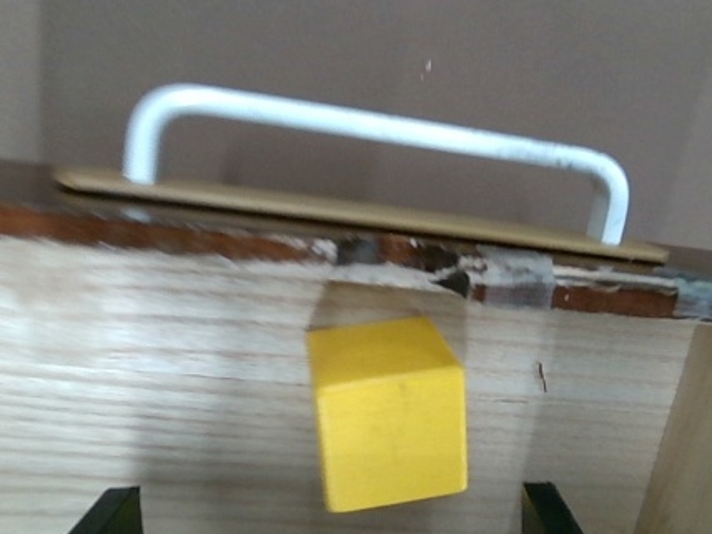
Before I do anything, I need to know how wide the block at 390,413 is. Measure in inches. 1.8 in
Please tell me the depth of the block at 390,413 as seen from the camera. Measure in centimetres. 19.8 cm
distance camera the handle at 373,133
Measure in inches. 7.8 in
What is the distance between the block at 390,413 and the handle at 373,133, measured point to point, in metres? 0.086 m
